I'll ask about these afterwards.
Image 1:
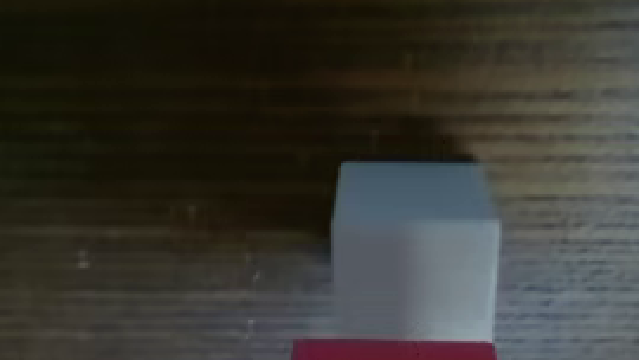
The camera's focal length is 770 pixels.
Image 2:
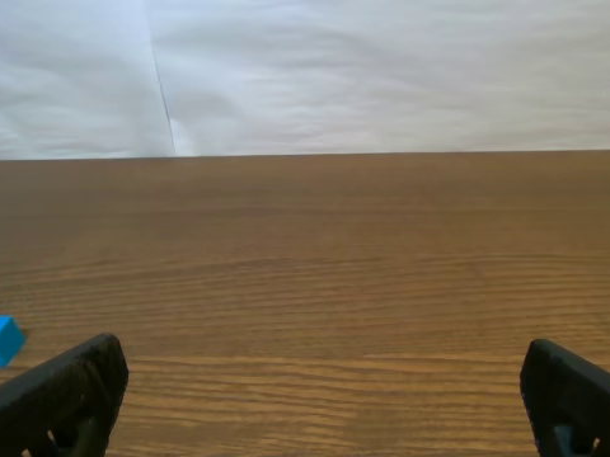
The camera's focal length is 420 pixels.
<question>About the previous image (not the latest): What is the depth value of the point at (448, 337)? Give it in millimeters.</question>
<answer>Close to 124 millimetres.</answer>
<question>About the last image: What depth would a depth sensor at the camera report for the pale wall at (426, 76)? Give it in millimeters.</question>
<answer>560 millimetres from the camera.</answer>
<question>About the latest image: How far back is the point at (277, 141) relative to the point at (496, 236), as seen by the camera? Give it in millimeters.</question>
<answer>Depth difference is 200 millimetres.</answer>
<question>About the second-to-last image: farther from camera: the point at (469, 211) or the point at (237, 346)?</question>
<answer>The point at (237, 346) is further away.</answer>
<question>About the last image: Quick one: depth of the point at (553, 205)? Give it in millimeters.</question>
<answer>472 millimetres.</answer>
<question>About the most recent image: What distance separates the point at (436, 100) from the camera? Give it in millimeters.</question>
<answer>Around 576 millimetres.</answer>
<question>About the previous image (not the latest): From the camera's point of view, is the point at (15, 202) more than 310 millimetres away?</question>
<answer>No.</answer>
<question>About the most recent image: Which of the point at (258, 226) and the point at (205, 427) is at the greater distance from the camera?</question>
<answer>The more distant is the point at (258, 226).</answer>
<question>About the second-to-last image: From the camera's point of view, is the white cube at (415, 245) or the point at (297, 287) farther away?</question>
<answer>The more distant is the point at (297, 287).</answer>
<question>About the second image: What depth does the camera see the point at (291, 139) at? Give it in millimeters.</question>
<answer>621 millimetres, roughly.</answer>
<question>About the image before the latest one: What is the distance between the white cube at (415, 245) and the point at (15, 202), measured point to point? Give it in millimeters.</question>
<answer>Estimated: 77 millimetres.</answer>
